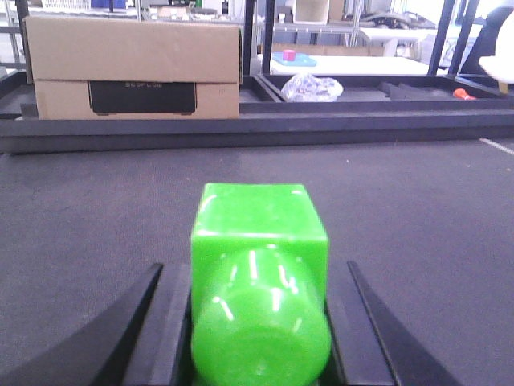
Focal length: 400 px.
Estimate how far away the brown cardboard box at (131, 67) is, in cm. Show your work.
Physical size ≈ 43.7 cm
Endpoints: (32, 67), (238, 67)
Size in pixels = 238 − 32 = 206 px
Distance = focal length × physical size / size in pixels = 400 × 43.7 / 206 = 84.9 cm
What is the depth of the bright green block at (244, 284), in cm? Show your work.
Physical size ≈ 3.2 cm
Endpoints: (192, 284), (325, 284)
Size in pixels = 325 − 192 = 133 px
Distance = focal length × physical size / size in pixels = 400 × 3.2 / 133 = 9.6 cm
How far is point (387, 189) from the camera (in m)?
0.827
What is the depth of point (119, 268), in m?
0.558
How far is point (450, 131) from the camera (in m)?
1.105
